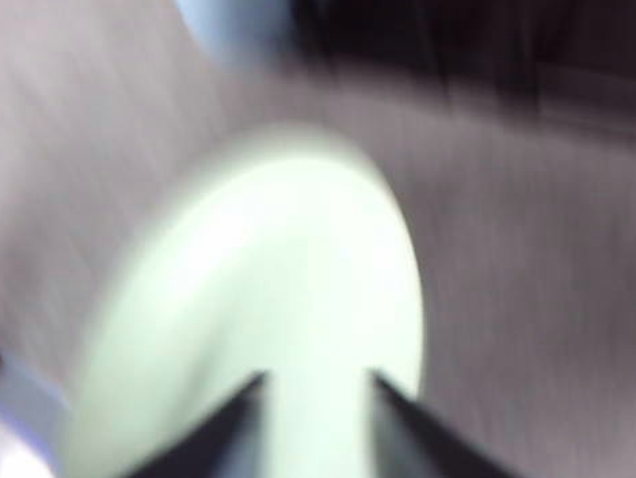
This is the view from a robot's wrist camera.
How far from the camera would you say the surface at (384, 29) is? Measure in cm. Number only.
40.0
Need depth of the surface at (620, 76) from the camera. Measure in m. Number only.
0.333
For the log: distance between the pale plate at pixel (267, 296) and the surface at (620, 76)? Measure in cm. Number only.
22.2
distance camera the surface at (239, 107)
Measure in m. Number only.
0.471
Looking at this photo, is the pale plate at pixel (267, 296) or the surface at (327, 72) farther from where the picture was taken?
surface at (327, 72)
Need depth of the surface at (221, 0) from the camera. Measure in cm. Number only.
33.7
